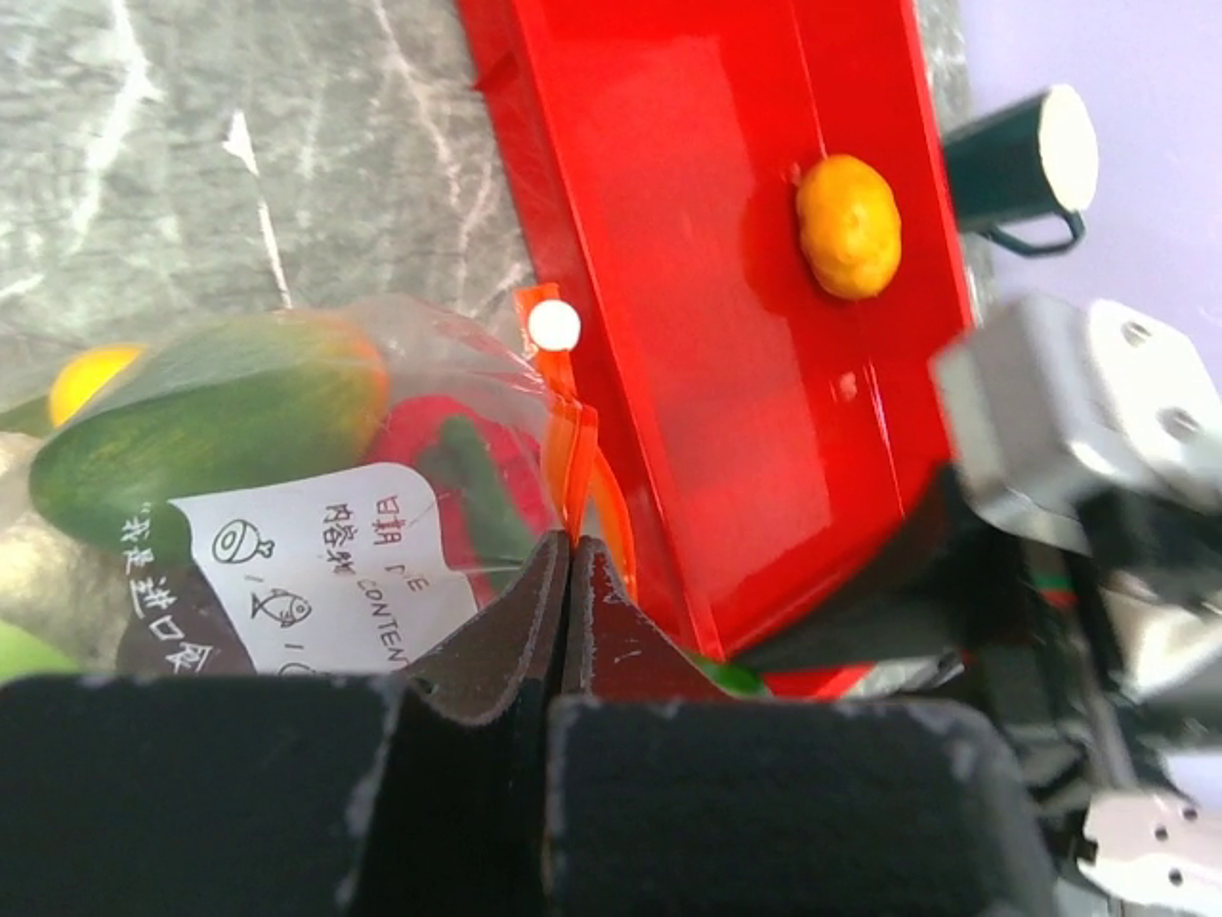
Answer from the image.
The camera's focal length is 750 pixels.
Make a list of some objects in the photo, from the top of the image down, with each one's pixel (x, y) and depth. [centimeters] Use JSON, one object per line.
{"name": "dark green mug", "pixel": [1035, 155], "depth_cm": 48.6}
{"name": "yellow toy lemon", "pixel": [848, 214], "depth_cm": 46.6}
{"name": "red tray", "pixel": [764, 432], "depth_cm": 49.0}

